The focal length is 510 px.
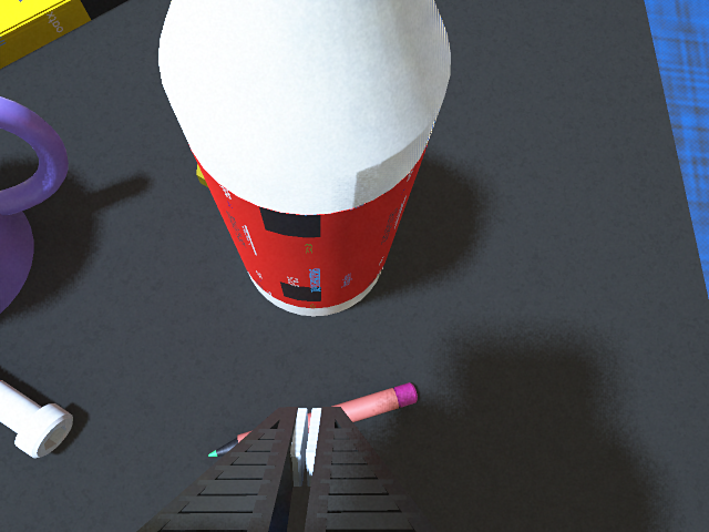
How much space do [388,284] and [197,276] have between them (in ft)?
0.278

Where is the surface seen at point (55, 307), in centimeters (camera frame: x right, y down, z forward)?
(-12.7, 1.8, 21.9)

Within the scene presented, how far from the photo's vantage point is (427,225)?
24.1cm

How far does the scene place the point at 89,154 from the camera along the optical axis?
9.52 inches

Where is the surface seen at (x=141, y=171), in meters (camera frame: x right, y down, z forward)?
(-0.100, -0.045, 0.241)

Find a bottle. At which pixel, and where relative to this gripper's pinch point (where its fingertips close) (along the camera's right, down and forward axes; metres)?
(307,131), offset (0.000, -0.057, -0.009)

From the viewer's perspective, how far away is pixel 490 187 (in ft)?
0.817

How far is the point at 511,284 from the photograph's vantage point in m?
0.234

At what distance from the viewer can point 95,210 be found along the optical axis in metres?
0.233

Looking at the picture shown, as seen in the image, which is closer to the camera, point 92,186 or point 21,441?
point 21,441

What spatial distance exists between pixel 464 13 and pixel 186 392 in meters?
0.242

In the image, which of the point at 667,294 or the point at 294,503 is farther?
the point at 667,294

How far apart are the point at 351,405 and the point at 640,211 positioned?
169 millimetres

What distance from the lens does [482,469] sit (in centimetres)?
20.8

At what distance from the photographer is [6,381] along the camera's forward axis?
8.19 inches

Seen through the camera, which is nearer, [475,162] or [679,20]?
[475,162]

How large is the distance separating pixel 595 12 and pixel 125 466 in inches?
12.87

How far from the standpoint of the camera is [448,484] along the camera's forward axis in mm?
206
